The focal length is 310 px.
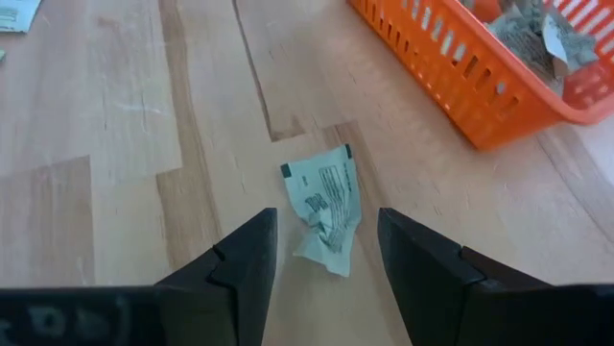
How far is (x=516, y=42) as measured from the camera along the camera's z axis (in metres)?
0.150

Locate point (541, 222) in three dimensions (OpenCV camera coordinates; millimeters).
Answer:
(103, 22, 134)

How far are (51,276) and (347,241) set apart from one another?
126mm

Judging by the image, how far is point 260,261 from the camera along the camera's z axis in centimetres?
7.7

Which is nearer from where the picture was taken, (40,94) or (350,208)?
(350,208)

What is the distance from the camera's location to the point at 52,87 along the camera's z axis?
0.167 metres

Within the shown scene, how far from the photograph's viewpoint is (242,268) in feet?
0.214

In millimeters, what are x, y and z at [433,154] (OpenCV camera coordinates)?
(61, -8, 148)

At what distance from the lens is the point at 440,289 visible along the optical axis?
0.236ft

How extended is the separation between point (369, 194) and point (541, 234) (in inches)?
2.93

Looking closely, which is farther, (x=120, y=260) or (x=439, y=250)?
(x=120, y=260)

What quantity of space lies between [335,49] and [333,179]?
7.9 centimetres

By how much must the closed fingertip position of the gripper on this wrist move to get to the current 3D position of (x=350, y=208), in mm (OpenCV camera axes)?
(9, -3, 26)

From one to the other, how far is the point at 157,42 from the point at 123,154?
0.070 meters

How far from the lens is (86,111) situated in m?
0.161

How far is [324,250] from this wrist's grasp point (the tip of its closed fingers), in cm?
1.6

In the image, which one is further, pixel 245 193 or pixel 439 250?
pixel 245 193

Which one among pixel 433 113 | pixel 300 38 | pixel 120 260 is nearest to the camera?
pixel 120 260

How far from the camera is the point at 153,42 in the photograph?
0.178 meters

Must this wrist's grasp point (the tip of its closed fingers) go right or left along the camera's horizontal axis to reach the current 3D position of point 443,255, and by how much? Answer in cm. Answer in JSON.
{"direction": "right", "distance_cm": 2.2}

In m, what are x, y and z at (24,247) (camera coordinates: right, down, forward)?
(-0.122, 0.033, 0.136)

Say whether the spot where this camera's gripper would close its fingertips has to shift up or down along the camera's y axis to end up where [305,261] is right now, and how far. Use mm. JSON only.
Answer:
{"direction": "down", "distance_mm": 19}

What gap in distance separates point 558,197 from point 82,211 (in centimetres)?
21.5

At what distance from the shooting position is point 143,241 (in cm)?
13.5

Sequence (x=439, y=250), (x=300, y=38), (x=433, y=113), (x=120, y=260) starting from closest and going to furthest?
(x=439, y=250), (x=120, y=260), (x=433, y=113), (x=300, y=38)

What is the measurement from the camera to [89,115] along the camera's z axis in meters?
0.160

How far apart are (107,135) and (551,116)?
18.6 centimetres
